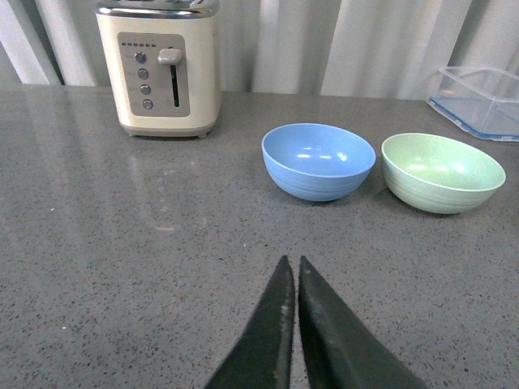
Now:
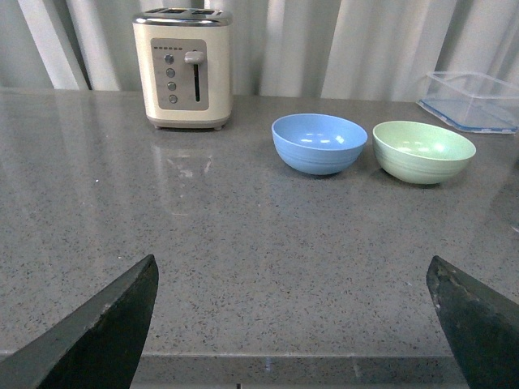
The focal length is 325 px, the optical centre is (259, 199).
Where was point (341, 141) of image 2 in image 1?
[344, 158]
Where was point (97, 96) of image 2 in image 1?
[69, 93]
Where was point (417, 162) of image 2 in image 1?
[435, 191]
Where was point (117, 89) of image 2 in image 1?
[92, 84]
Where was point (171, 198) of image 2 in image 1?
[139, 234]
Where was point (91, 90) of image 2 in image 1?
[63, 85]
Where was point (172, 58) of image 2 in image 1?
[144, 57]
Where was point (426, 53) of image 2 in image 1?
[440, 45]
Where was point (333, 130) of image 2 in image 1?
[334, 144]
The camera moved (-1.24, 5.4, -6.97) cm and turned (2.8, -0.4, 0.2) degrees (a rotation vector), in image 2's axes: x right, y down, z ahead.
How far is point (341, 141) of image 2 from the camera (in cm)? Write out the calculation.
In image 1: (344, 158)
Lens distortion: small
Without the rotation = (344, 158) rotated by (-2.8, 0.4, -0.2) degrees = (346, 174)
Shift in y = 174 - 141 = 33 px
Pixels from centre = 174 - 199 = -25 px
Depth = (focal length × move down - pixels from centre × move ahead) / shift = (325 × 5.4 - (-25) × (-6.97)) / 33 = (1755 - 174.25) / 33 = 1580.75 / 33 = 47.9 cm
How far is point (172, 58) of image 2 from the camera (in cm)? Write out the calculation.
In image 1: (144, 57)
Lens distortion: small
Without the rotation = (144, 57) rotated by (-2.8, 0.4, -0.2) degrees = (148, 76)
Shift in x = 148 - 172 = -24 px
Pixels from centre = 148 - 259 = -111 px
Depth = (focal length × move right - pixels from centre × move ahead) / shift = (325 × (-1.24) - (-111) × (-6.97)) / (-24) = (-403 - 773.67) / (-24) = -1176.67 / (-24) = 49.0 cm
